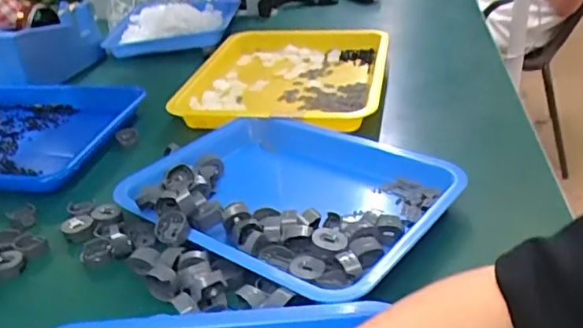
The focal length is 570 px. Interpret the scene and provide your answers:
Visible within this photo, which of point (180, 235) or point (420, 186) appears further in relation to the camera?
point (420, 186)

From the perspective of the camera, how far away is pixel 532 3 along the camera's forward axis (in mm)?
1756

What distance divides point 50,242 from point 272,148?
253 millimetres

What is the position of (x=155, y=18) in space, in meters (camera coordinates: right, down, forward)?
(-0.270, -0.288, 1.138)

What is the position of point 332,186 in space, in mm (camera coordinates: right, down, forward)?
(45, 24, 617)

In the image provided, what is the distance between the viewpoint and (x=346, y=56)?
3.005 ft

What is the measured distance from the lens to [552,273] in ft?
0.89

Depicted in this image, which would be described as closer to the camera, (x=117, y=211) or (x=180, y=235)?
(x=180, y=235)

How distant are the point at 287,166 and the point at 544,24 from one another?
1517 mm

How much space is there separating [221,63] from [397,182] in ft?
1.38

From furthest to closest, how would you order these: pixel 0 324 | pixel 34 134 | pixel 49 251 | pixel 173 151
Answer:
pixel 34 134 > pixel 173 151 > pixel 49 251 > pixel 0 324

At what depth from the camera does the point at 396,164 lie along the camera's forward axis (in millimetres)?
577

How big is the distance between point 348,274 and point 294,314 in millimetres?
68

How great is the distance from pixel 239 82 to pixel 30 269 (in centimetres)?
44.0

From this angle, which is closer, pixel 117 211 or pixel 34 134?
pixel 117 211

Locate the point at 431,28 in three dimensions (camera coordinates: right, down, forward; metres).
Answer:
(0.257, -0.249, 1.054)

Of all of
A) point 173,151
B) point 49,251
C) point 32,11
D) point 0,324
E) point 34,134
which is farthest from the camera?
point 32,11

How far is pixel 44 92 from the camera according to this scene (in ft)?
2.72

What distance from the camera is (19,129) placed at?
750mm

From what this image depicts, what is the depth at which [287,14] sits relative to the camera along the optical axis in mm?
1304

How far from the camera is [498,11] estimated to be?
5.747ft

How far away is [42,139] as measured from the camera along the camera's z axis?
0.73 m

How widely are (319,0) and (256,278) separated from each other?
0.94 m
